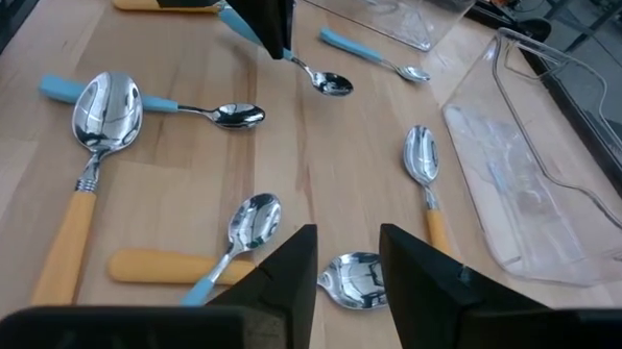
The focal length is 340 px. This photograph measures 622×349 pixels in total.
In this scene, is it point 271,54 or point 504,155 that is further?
point 504,155

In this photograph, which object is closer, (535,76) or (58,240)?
(58,240)

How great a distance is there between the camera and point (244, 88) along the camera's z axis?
0.315 metres

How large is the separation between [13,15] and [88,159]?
148 millimetres

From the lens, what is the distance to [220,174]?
254 mm

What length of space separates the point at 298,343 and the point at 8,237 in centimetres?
19.8

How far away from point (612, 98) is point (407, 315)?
4.203 metres

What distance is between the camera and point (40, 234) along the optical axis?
0.621ft

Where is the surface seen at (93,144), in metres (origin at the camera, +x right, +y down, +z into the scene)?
(-0.143, -0.020, 0.223)

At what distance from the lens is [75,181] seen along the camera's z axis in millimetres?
212

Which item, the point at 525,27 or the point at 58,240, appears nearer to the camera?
the point at 58,240

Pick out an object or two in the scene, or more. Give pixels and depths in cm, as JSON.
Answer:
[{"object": "orange-handled spoon", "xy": [177, 266], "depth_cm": 20.0}]

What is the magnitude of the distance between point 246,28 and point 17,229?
24.3 cm

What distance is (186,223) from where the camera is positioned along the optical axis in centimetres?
22.4

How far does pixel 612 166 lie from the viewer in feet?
1.615

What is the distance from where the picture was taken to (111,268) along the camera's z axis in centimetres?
18.8

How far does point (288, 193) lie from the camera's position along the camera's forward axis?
26.7cm

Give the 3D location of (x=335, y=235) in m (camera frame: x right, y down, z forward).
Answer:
(0.019, 0.048, 0.262)
